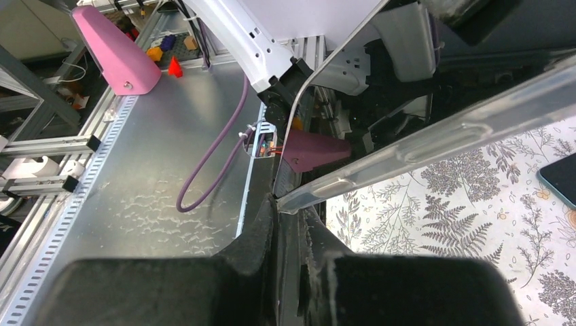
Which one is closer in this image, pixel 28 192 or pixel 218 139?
pixel 218 139

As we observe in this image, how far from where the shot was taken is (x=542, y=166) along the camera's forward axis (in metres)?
0.422

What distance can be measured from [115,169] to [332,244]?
642mm

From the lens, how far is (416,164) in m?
0.070

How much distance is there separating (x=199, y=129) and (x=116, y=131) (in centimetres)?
21.7

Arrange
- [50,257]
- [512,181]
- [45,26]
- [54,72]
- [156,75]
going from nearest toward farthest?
[512,181] → [50,257] → [156,75] → [54,72] → [45,26]

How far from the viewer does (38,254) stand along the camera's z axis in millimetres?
525

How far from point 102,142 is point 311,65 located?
50.6 cm

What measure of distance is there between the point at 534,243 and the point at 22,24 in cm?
349.0

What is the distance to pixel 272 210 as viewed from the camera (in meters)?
0.121

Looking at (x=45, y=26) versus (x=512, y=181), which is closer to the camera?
(x=512, y=181)

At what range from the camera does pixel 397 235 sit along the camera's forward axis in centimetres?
41.4

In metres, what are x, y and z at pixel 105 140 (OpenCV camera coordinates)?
(-0.423, -0.060, 0.666)

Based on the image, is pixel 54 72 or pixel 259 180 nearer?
pixel 259 180

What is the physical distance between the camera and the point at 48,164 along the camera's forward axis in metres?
0.654

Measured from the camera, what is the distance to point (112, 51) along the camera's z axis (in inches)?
25.49

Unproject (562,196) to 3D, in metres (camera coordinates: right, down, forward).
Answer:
(0.363, 0.040, 0.387)

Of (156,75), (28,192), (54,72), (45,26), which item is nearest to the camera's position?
(28,192)

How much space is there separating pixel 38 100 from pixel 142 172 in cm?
192.9

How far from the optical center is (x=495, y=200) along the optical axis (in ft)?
1.344

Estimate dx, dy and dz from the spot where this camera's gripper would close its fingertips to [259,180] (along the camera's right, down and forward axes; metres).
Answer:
(-0.054, 0.006, 0.362)

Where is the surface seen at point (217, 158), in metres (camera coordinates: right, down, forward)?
(-0.140, -0.015, 0.562)

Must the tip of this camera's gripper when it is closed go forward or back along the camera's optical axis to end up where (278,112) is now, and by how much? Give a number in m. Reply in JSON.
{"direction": "forward", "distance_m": 0.292}

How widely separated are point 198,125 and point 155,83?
8.70 inches

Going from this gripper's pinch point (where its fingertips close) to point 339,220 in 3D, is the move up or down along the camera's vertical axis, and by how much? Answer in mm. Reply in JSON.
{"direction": "down", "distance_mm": 63}

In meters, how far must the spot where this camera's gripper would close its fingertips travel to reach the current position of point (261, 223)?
0.046

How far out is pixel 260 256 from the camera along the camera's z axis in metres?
0.075
